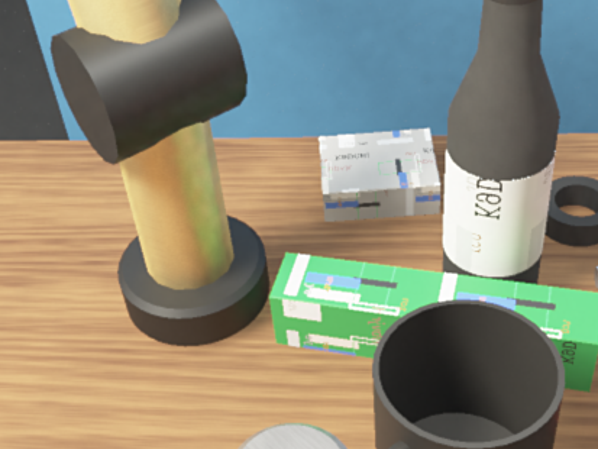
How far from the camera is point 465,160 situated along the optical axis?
531mm

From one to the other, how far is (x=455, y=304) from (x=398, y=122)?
59.0 cm

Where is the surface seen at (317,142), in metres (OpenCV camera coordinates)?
(0.015, -0.064, 0.753)

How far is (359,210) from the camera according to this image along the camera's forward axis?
0.677 metres

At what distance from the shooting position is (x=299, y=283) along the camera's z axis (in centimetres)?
58.1

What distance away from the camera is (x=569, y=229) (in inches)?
25.16

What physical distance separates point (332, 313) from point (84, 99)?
19.1 cm

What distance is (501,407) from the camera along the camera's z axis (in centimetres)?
53.3

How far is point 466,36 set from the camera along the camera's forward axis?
979 millimetres

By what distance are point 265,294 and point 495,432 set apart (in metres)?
0.171

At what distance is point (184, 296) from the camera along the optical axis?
59.4cm

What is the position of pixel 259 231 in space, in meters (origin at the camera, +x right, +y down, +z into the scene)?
(-0.028, 0.005, 0.684)

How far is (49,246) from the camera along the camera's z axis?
2.261 ft
